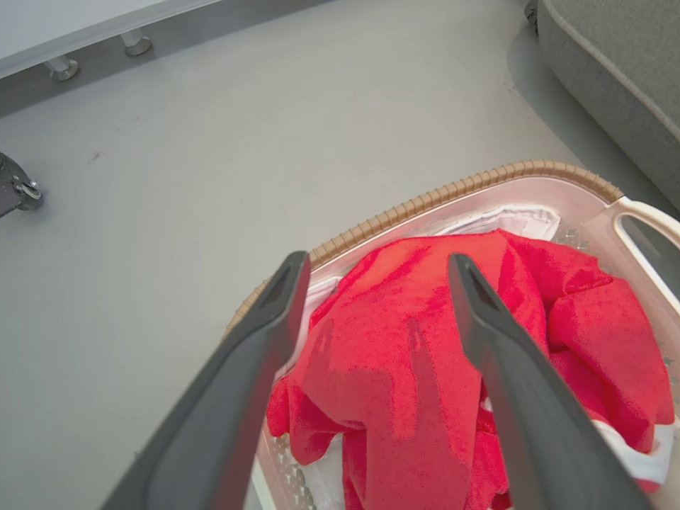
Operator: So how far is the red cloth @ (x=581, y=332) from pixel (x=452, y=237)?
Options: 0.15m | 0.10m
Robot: 0.10m
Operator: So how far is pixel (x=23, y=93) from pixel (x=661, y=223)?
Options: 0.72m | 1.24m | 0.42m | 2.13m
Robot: 0.72m
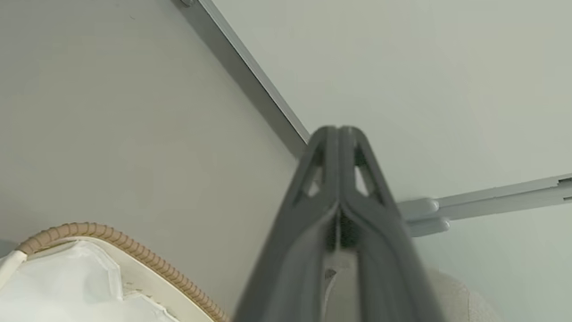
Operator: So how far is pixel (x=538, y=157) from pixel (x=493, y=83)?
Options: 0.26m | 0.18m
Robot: 0.18m
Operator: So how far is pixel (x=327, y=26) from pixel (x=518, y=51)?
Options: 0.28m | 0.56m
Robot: 0.28m
